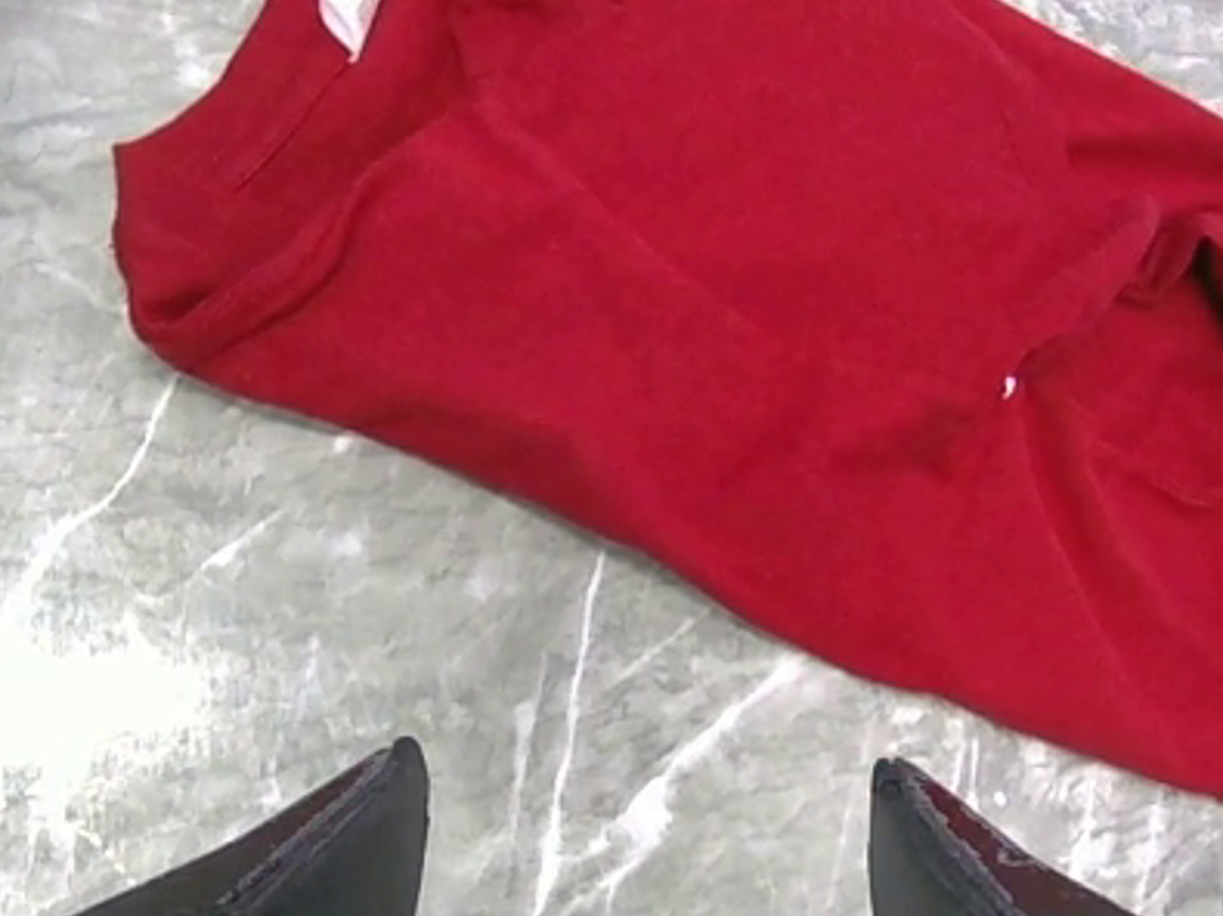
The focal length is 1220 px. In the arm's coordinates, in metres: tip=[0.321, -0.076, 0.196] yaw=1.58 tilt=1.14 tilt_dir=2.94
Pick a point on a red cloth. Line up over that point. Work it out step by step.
Red cloth: at (692, 221)
Where the gripper would land: (388, 842)
Error right in the image ≈ 0.076 m
Error up in the image ≈ 0.186 m
Image right, in the arm's axes = (cos(yaw), sin(yaw)) = (cos(1.58), sin(1.58)) = (-0.009, 1.000)
Image up, in the arm's axes = (-sin(yaw), cos(yaw)) = (-1.000, -0.009)
Move = error right × image right + error up × image up = 0.076 × (-0.009, 1.000) + 0.186 × (-1.000, -0.009) = (-0.187, 0.074) m
Goal = tip + move = (0.321, -0.076) + (-0.187, 0.074) = (0.134, -0.002) m
Distance to move = √((-0.187)² + 0.074²) = 0.201 m
Lined up before moving (within 0.02 m)? 0.201 ≥ 0.02, so no
